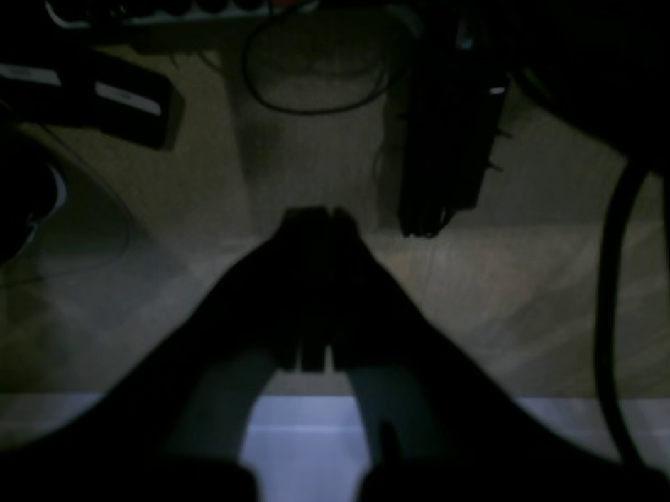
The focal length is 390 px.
- what is distance of the dark table leg at (449, 153) to the camera
I need it in millimetres.
= 589
- how far is it the dark table leg at (449, 153) to point (234, 239)
I need it in millimetres.
= 426
- Say whether the power strip at (60, 88) sits closer to the lens than point (632, 320) does.
= yes
- Is point (234, 239) nearer to the camera than point (101, 135), or the other way round?
= point (101, 135)
- By what amount is point (560, 361) deeper than point (642, 280) in millimetres?
= 198
